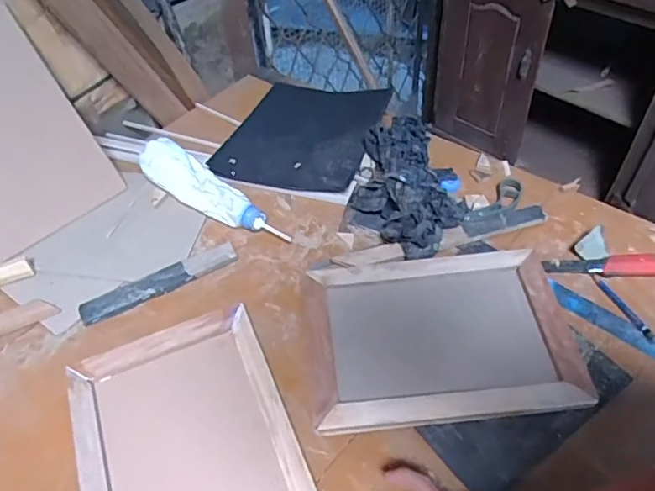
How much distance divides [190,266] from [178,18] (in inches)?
22.27

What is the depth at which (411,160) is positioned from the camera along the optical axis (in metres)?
0.779

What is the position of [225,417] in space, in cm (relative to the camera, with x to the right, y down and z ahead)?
(-10.8, 18.2, 57.8)

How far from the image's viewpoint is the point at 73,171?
785 mm

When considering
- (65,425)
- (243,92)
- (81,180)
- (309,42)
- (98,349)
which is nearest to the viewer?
(65,425)

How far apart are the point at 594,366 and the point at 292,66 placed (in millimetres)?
1239

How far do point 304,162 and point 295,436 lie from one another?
42.5 centimetres

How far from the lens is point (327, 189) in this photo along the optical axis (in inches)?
31.01

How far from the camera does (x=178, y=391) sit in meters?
0.601

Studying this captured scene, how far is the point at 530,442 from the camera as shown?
21.63 inches

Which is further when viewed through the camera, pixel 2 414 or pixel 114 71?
pixel 114 71

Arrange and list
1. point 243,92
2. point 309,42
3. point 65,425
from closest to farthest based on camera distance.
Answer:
1. point 65,425
2. point 243,92
3. point 309,42

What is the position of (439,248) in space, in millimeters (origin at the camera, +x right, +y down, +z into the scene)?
(147, 4, 716)

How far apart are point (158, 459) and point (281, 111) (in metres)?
0.600

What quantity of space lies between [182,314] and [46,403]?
0.178 metres

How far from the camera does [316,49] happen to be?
5.049ft

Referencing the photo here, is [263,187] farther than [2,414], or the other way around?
[263,187]

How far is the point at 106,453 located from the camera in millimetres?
554

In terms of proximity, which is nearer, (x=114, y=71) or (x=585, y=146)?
(x=114, y=71)

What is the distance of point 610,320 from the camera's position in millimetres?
639

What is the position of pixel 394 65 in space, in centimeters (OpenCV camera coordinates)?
(23.8, -64.1, 193.8)

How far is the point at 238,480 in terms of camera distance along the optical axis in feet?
1.757

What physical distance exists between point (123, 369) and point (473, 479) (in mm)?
397
